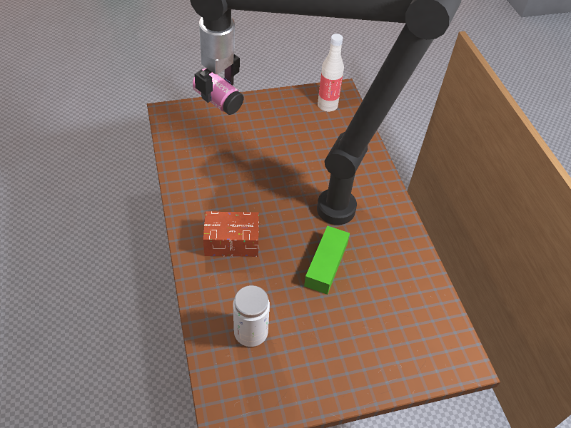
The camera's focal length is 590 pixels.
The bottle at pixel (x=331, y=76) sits 161 cm from the camera.
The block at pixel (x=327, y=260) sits 134 cm from the camera.
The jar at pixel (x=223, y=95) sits 132 cm from the camera.
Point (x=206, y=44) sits 120 cm from the camera.
